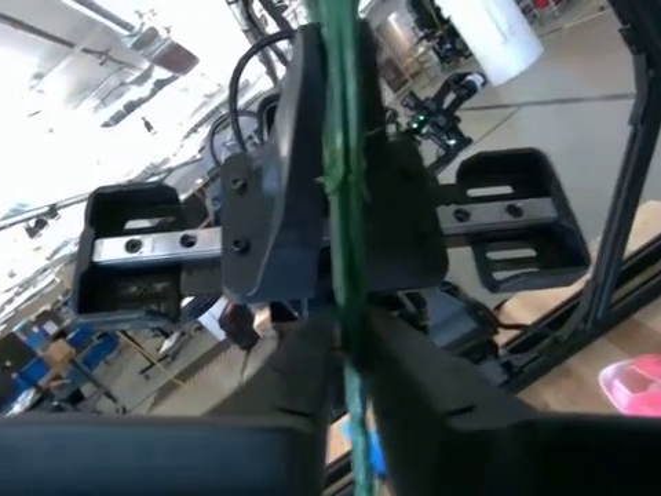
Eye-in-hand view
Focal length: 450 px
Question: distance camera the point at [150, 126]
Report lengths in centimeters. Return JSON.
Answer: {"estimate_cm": 446.0}

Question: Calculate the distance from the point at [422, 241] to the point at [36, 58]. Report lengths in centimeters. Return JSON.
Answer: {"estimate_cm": 485.6}

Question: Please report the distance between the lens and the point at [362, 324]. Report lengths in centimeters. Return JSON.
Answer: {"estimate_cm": 10.2}

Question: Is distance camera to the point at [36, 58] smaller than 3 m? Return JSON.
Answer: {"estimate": false}

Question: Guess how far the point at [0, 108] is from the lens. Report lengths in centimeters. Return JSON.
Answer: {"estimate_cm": 385.4}

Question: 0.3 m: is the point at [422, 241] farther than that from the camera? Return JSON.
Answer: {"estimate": false}

